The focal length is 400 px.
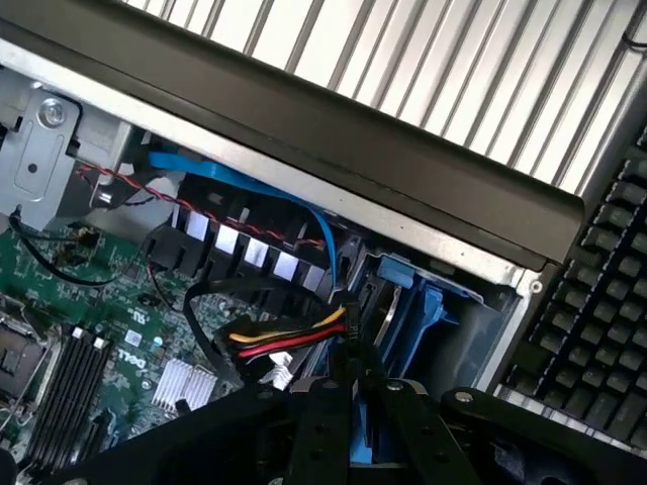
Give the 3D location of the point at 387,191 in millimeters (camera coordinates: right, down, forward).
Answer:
(27, -23, 168)

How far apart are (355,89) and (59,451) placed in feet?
1.37

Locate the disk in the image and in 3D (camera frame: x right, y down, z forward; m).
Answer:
[388, 315], at (0.032, 0.034, 0.196)

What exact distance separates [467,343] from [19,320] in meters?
0.36

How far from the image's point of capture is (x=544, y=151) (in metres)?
0.33

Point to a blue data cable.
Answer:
(234, 182)

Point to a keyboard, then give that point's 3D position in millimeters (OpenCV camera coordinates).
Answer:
(596,332), at (206, 65, 296)

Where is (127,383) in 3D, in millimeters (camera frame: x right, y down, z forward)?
(-173, 121, 350)

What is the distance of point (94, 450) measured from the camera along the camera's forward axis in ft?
1.16

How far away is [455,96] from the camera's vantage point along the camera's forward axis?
0.34 meters

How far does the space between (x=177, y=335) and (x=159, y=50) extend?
24.2 cm

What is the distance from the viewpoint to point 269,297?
256mm

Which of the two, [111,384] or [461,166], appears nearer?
[461,166]

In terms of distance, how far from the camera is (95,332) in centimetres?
34.7

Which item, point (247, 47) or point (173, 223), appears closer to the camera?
point (173, 223)

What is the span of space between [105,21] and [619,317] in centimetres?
37.8

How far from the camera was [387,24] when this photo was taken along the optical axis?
0.34 meters

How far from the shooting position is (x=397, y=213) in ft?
0.55

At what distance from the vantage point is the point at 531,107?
33.1 centimetres

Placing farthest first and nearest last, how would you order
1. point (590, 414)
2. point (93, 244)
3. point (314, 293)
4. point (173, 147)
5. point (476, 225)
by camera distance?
1. point (93, 244)
2. point (590, 414)
3. point (314, 293)
4. point (173, 147)
5. point (476, 225)
